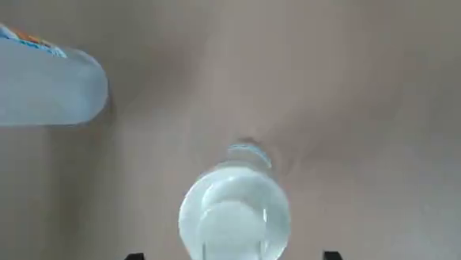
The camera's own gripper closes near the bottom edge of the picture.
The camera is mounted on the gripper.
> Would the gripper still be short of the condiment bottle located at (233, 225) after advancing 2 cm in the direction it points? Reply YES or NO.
NO.
